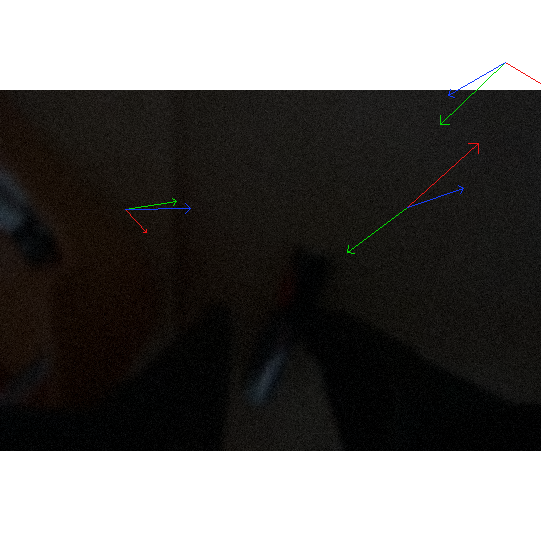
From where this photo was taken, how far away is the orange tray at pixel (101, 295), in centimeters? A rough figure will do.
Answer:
10
